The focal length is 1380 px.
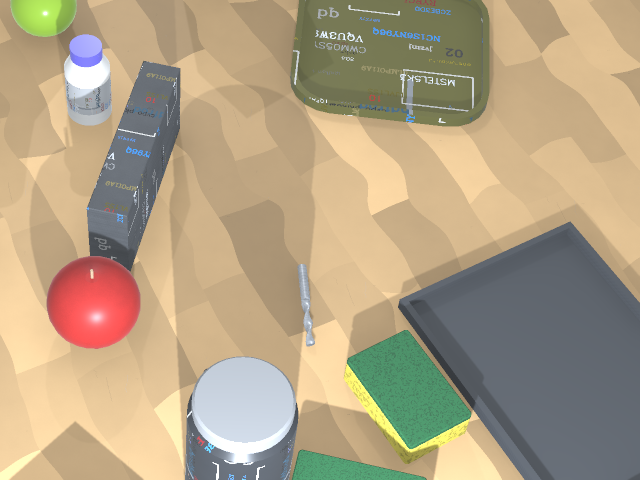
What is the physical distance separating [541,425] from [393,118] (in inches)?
14.23

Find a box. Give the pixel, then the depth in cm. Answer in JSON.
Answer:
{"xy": [135, 165], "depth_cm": 120.3}

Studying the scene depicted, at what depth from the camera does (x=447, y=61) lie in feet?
4.697

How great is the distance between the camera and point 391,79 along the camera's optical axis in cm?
140.9

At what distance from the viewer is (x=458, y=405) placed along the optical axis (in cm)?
114.8

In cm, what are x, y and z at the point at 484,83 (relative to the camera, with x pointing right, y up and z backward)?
(16.7, 15.9, -140.5)

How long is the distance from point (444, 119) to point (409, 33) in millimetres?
129

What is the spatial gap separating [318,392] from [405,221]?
208 millimetres

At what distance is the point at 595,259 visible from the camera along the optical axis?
128.0cm

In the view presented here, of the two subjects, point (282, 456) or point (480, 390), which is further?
point (480, 390)

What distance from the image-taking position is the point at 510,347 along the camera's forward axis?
122.4 centimetres

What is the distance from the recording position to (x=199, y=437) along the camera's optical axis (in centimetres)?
100.9

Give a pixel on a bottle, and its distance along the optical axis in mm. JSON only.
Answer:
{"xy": [87, 81], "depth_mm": 1291}

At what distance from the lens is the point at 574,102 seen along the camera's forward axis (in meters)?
1.417

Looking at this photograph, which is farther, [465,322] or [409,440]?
[465,322]

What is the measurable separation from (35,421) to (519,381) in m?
0.414

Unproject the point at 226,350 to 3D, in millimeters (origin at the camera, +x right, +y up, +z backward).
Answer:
(-81, -96, -1199)

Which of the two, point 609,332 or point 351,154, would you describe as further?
point 351,154

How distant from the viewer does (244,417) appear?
1.002m
